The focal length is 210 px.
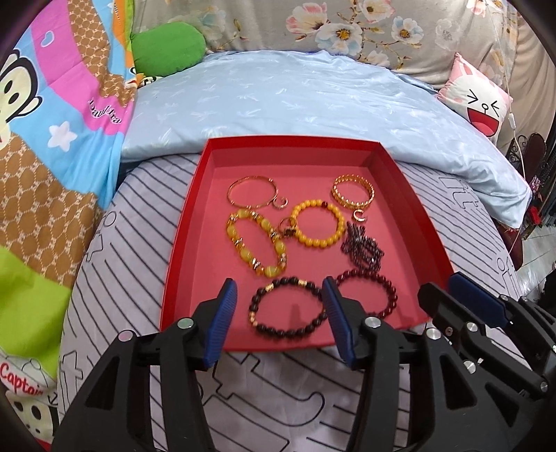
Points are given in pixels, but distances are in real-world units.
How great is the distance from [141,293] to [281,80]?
1.833 feet

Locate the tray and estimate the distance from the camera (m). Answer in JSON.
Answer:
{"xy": [181, 250], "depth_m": 0.166}

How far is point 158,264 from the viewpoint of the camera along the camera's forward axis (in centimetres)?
19.6

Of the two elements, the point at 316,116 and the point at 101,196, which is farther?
the point at 316,116

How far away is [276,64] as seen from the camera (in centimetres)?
61.5

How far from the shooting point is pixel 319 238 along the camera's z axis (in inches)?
8.71

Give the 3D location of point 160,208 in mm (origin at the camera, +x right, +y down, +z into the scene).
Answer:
(-149, -23, 242)

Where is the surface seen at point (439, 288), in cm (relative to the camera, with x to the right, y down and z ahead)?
(9.6, 3.8, 9.8)

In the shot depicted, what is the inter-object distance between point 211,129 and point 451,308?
1.117 ft

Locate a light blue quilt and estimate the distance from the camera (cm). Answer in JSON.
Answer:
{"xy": [313, 101], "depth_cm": 37.8}

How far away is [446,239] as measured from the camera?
224 mm

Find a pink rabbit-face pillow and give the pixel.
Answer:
(476, 97)

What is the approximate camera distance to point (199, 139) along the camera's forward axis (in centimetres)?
28.1

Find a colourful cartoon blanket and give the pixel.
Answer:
[52, 115]

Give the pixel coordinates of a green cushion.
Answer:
(167, 47)

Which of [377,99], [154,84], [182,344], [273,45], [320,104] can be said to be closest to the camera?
[182,344]

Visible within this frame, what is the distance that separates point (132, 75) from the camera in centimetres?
40.8

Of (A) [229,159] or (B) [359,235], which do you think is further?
(A) [229,159]

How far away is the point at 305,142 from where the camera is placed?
26.6cm

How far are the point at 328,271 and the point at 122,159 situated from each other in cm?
36.5

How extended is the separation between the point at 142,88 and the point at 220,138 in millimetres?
571

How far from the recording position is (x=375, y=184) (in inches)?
10.98
